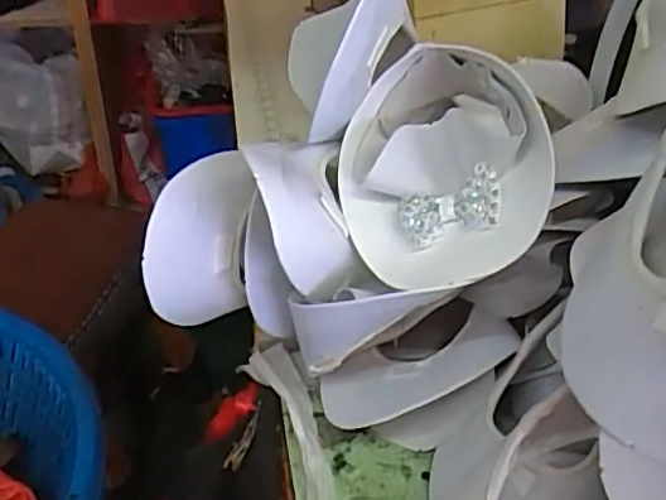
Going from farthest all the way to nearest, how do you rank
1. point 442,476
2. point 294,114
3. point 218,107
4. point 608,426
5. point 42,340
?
point 218,107
point 294,114
point 42,340
point 442,476
point 608,426

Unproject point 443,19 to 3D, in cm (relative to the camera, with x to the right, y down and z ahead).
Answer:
(9.5, -19.8, 61.4)

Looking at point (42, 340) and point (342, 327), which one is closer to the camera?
point (342, 327)

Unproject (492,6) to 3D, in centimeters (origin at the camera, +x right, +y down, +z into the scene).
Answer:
(13.7, -20.9, 61.3)

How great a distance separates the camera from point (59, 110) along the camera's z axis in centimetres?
180.5

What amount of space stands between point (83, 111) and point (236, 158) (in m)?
1.502

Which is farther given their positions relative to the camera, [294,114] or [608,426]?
[294,114]

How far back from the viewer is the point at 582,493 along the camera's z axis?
0.358m

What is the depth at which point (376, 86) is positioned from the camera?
418 mm

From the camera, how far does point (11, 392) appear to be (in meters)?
0.737

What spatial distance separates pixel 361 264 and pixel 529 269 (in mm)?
130

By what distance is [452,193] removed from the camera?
375 millimetres

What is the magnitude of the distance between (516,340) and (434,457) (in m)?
0.083

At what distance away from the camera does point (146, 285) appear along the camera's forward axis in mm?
416

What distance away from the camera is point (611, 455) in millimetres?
284

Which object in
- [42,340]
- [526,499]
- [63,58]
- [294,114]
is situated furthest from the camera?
[63,58]

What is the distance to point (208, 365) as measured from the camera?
131.3 cm

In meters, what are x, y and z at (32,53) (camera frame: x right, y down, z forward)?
(-0.772, -0.503, 1.828)

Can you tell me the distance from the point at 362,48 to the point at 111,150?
5.220 ft

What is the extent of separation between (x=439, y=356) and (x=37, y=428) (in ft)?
1.443

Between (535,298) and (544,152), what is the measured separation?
0.115 m

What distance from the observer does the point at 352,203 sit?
38.9 centimetres

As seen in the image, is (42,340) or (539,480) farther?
(42,340)
